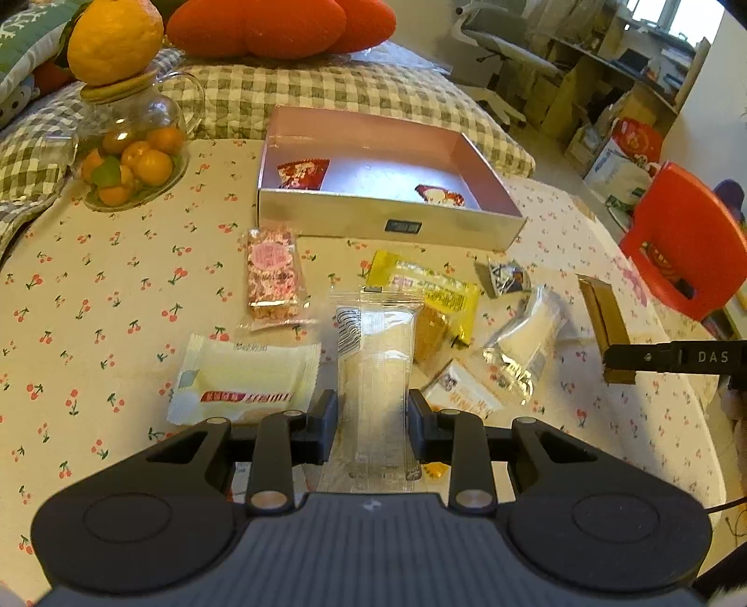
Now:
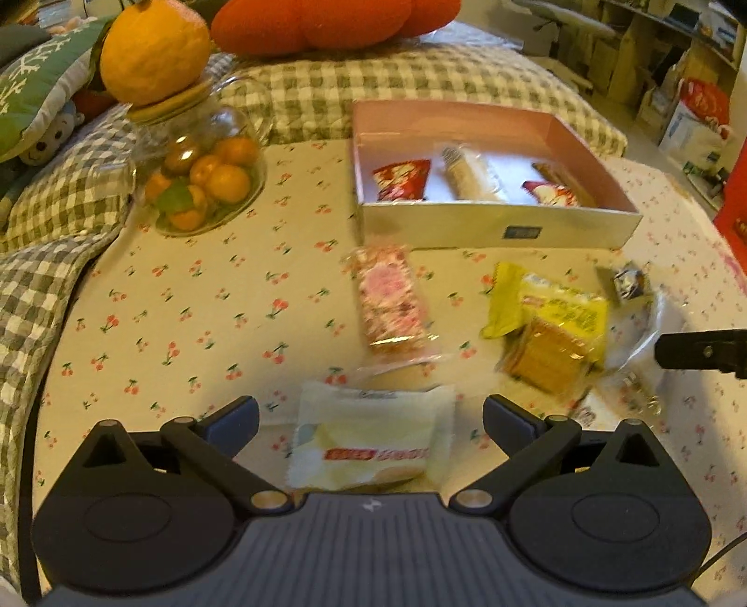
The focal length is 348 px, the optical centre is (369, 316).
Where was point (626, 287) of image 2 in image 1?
[502, 281]
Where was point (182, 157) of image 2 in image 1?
[119, 137]
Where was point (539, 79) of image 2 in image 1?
[455, 101]
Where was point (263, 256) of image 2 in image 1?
[172, 232]
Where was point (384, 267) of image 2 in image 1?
[271, 244]
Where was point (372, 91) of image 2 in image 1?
[295, 99]
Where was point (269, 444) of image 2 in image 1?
[156, 389]
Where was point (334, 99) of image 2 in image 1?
[259, 103]
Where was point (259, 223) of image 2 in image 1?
[174, 205]
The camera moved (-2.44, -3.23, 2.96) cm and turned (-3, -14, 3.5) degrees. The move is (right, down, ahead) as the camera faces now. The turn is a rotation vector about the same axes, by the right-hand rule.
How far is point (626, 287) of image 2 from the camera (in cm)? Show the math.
Match in image 1: (502, 281)
Lens distortion: too large to triangulate
Depth ≈ 22.5 cm
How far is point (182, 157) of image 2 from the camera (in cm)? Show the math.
Match in image 1: (119, 137)
Lens distortion: too large to triangulate
Depth ≈ 25.3 cm
